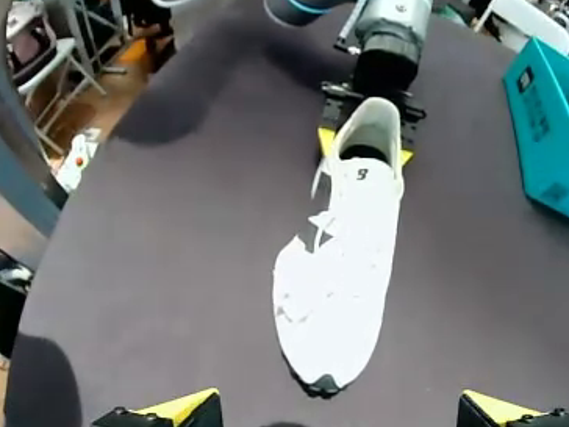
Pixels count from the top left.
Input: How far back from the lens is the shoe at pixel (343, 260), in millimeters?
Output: 269mm
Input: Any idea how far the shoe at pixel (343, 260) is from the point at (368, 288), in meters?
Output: 0.032m
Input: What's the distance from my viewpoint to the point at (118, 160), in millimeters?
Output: 421mm
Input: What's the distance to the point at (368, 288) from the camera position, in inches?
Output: 10.5in
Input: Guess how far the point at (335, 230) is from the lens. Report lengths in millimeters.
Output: 282mm
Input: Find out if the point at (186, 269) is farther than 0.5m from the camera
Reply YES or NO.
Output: NO
